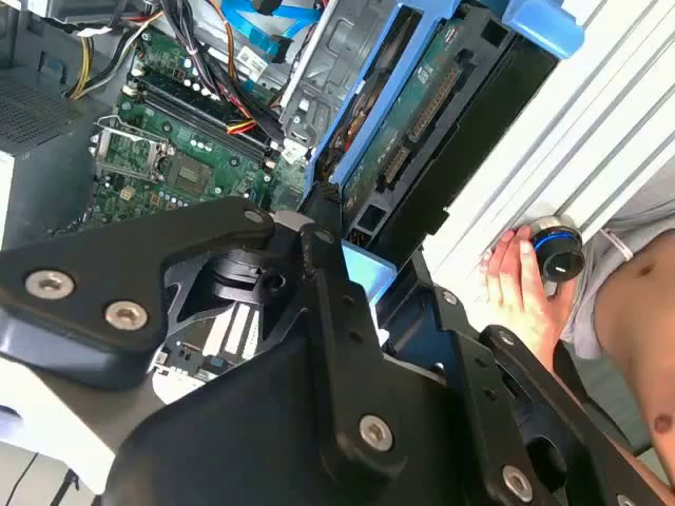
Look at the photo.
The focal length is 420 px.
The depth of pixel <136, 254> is 7.8 centimetres.
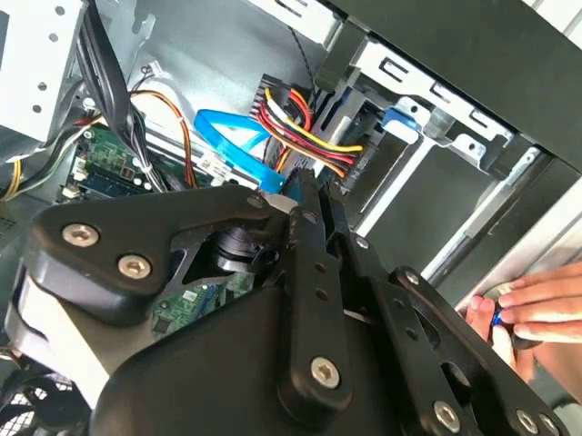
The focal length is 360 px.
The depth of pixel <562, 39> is 13.6 centimetres.
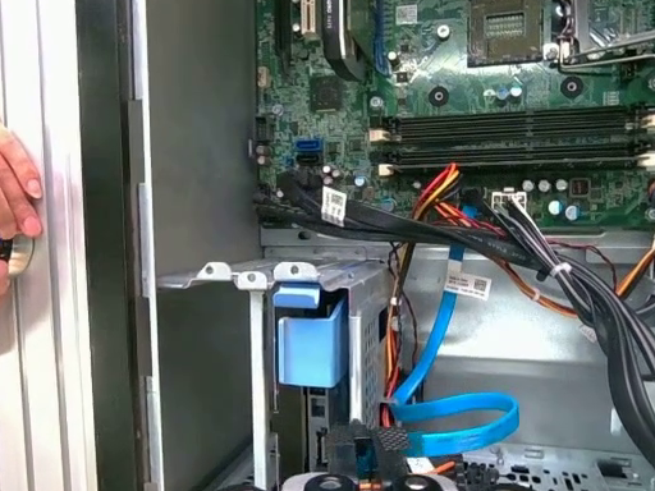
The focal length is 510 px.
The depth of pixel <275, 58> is 33.8 centimetres.
